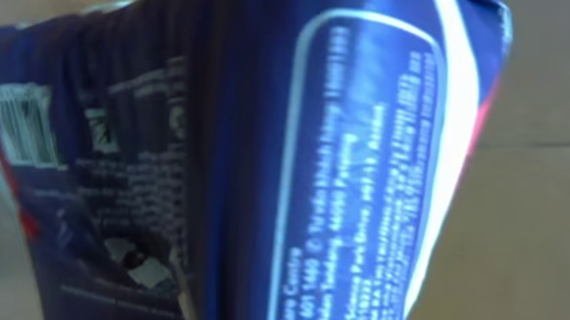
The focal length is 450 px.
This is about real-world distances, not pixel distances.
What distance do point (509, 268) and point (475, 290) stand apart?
3.8 centimetres

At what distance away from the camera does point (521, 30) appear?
23.4 cm

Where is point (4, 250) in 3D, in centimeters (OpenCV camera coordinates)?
(-15.4, 5.0, 23.7)

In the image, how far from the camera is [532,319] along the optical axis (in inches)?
12.78

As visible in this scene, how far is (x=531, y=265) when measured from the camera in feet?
0.99

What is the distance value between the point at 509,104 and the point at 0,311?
0.31 meters

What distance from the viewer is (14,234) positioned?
0.24 metres

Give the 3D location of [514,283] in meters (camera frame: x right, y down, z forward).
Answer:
(0.164, 0.088, 0.318)

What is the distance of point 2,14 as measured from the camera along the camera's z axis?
0.23 metres

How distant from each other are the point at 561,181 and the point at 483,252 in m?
0.08

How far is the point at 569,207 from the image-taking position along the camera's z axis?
268 millimetres

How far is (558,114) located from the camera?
0.802 feet

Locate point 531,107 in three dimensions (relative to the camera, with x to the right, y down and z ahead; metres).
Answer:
(0.137, -0.029, 0.250)

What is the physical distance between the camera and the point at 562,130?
24.7cm

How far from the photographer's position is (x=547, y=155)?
259mm
